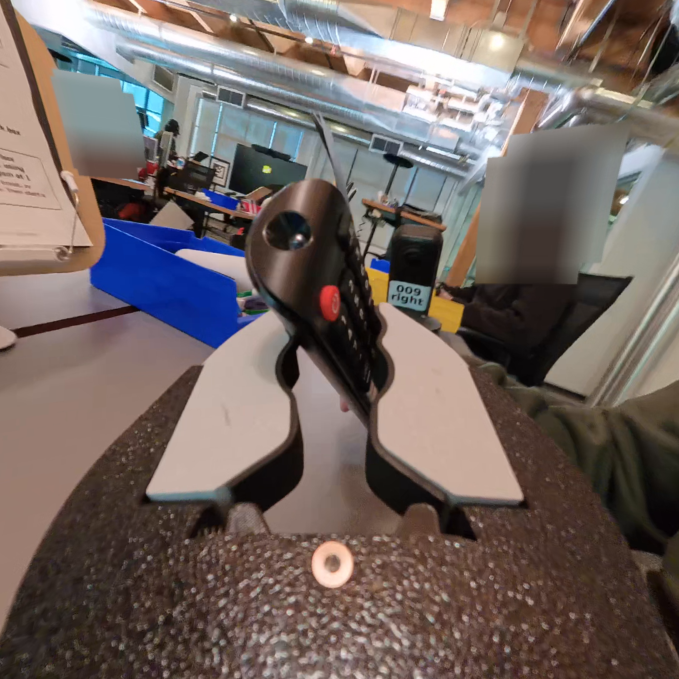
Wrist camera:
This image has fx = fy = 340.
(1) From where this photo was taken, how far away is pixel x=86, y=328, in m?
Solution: approx. 0.391 m
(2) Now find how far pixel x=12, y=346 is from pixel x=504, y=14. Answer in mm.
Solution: approx. 4610 mm
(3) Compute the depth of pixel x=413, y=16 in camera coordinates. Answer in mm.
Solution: approx. 2939 mm
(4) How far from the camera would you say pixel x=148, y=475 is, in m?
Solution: approx. 0.065 m
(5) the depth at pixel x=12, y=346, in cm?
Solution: approx. 31.8 cm
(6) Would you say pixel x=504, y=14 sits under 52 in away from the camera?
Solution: no
